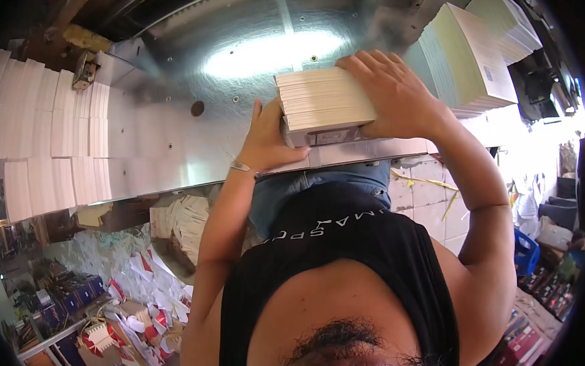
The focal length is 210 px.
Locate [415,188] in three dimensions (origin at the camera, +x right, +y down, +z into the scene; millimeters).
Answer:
(766, 33, 1114)

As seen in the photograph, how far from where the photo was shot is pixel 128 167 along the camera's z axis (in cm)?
48.9

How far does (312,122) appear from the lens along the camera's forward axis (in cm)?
26.6

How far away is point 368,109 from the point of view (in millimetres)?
253

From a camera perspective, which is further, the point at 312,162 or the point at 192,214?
the point at 192,214

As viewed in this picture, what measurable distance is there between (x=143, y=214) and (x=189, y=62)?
722mm

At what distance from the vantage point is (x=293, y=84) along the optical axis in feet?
0.873

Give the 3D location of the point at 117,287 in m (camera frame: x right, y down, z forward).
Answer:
(-1.640, 0.997, 1.221)

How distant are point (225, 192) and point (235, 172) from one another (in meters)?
0.043

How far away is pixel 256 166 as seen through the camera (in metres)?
0.370

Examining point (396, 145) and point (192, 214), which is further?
point (192, 214)

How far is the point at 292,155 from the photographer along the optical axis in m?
0.376

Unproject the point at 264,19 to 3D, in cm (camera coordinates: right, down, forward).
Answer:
(-6.1, -40.8, 38.9)

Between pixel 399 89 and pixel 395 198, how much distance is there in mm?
1067

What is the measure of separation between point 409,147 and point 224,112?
1.380ft

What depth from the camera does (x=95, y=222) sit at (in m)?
0.558

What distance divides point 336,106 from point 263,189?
353 millimetres

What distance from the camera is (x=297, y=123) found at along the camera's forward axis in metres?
0.268

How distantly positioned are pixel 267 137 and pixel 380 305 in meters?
0.319

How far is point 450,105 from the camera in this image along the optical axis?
32.9 centimetres
